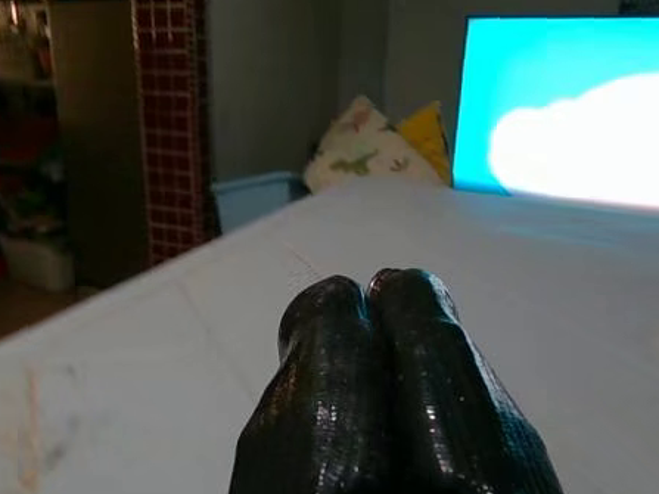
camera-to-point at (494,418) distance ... 6 cm
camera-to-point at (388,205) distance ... 83 cm
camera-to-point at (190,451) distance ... 27 cm
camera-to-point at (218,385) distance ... 32 cm
